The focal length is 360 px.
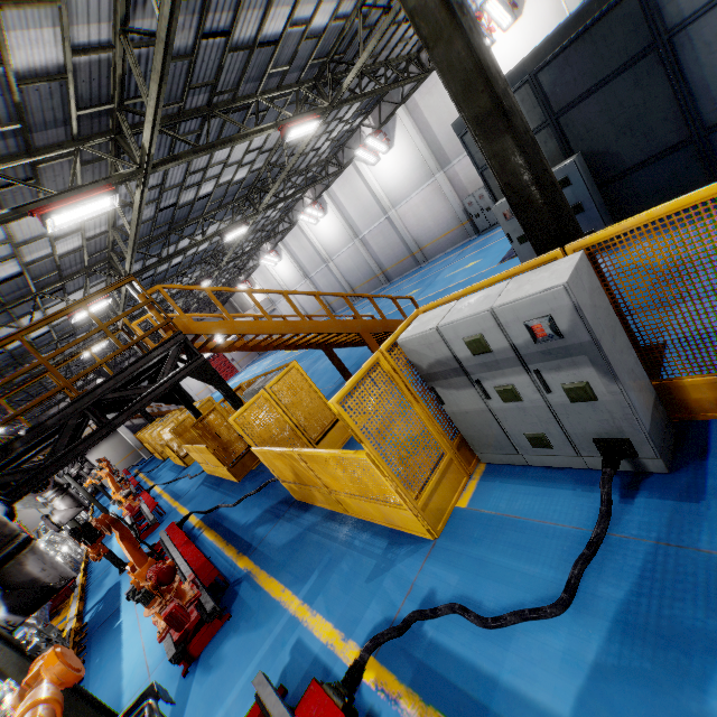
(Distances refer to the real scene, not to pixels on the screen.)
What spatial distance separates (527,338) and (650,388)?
138 cm

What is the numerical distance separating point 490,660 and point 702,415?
3.14 meters

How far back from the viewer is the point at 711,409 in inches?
140

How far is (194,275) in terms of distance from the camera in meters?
27.4

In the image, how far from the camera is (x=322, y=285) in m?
32.2

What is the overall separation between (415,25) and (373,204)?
21.2m

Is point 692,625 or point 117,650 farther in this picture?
point 117,650

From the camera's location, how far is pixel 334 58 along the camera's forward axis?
12.8 m

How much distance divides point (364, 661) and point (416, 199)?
22.6 meters

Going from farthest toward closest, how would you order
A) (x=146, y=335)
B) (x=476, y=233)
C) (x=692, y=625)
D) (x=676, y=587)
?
(x=476, y=233) → (x=146, y=335) → (x=676, y=587) → (x=692, y=625)

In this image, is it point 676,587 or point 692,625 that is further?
point 676,587

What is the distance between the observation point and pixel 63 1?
563cm

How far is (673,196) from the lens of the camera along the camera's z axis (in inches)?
304

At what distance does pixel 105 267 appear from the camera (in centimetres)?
1559

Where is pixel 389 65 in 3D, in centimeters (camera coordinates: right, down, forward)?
(136, -1291, 1580)

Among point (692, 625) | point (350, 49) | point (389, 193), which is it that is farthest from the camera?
point (389, 193)

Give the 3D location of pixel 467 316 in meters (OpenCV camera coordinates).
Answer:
(1.12, -0.43, 3.68)

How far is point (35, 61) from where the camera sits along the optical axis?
6.21 metres

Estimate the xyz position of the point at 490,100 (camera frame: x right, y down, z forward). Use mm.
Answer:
(1393, -2734, 3795)

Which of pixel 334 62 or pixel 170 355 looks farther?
pixel 334 62

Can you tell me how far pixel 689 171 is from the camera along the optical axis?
736 cm

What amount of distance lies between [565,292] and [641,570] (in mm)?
2347

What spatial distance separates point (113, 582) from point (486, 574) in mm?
11564
